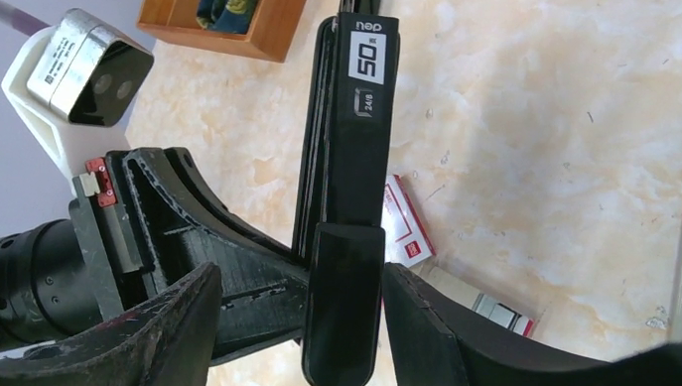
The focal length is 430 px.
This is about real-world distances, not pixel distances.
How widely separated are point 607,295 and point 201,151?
0.419m

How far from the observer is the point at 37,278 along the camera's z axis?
0.585 ft

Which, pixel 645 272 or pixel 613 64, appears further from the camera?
pixel 613 64

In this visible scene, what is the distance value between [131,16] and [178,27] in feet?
0.604

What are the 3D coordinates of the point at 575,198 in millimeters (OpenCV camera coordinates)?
(138, 4, 261)

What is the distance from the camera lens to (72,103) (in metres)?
0.167

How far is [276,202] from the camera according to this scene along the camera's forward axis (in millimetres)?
408

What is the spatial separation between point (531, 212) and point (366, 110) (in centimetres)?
16.4

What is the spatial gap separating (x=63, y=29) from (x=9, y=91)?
0.033 m

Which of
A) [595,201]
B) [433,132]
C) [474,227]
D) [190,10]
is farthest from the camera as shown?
[190,10]

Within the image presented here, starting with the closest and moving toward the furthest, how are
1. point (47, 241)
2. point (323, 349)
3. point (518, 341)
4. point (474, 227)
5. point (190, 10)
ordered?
point (518, 341), point (323, 349), point (47, 241), point (474, 227), point (190, 10)

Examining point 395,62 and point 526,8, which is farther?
point 526,8

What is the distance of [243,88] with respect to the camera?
472 millimetres

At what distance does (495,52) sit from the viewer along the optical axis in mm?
308

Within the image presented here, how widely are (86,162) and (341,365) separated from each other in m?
0.130

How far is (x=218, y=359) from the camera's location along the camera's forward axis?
18.4 cm

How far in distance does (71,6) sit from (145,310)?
628 millimetres

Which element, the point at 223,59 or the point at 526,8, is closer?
the point at 526,8

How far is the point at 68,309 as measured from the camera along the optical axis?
0.180 meters

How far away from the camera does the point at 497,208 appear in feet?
0.938

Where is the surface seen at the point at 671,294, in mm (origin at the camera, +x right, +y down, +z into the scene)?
(169, 52, 226)

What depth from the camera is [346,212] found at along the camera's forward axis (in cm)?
15.5

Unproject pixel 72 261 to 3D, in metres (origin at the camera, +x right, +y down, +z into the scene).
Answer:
(-0.117, 0.030, 0.178)
